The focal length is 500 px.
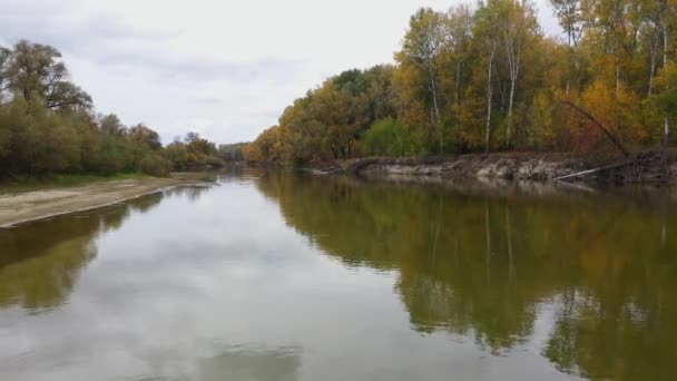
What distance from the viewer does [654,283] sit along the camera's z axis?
456 inches

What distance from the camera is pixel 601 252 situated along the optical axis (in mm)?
15172

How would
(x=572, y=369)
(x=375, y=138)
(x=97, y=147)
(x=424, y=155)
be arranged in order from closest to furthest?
(x=572, y=369)
(x=97, y=147)
(x=424, y=155)
(x=375, y=138)

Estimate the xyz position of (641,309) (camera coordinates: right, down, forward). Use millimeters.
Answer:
(5878, 2297, 9742)

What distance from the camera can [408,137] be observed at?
70.2m

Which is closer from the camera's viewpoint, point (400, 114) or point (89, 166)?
point (89, 166)

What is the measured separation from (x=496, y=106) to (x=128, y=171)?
150ft

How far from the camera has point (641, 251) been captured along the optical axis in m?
15.1

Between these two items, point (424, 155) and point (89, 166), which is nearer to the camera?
point (89, 166)

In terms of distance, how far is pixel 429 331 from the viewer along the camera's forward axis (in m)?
8.87

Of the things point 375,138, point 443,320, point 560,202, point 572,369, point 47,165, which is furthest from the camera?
point 375,138

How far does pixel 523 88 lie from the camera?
2211 inches

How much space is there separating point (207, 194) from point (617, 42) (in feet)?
126

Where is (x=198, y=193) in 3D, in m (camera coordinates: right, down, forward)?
(-12.04, 0.24, 43.34)

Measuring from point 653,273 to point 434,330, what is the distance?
7.08 meters

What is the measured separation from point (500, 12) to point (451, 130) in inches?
562

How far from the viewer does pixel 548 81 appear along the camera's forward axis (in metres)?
53.8

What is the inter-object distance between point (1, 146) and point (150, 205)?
11.3 meters

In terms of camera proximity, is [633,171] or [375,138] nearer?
[633,171]

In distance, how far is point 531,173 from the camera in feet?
170

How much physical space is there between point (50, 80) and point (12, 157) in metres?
25.9

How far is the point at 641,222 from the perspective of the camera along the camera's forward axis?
20859mm

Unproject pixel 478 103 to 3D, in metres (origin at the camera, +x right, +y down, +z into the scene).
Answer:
(15.79, -9.87, 56.81)
